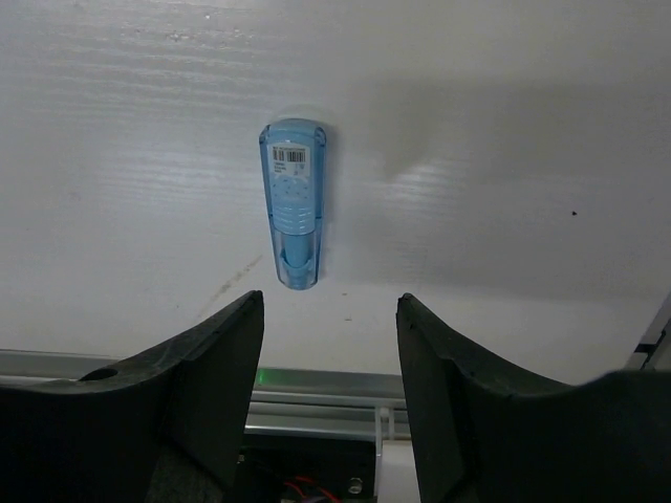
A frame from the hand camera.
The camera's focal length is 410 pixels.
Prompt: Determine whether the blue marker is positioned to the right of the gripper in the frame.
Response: No.

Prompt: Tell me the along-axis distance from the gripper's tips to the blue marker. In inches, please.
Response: The blue marker: 1.9 inches.

